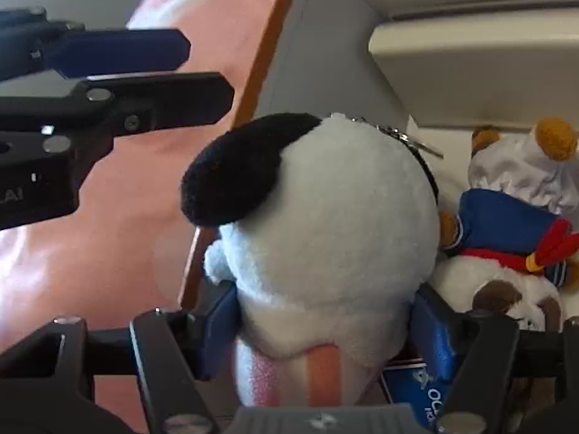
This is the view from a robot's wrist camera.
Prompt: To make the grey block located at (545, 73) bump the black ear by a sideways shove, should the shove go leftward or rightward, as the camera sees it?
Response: leftward

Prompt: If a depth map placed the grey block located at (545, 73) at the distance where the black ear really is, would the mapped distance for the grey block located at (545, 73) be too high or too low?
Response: too low

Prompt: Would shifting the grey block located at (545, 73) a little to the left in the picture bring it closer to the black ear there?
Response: yes

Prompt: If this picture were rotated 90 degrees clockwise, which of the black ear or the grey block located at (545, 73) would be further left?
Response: the black ear

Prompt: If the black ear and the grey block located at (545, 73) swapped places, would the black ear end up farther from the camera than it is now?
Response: yes

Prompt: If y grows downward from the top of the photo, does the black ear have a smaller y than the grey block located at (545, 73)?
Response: no

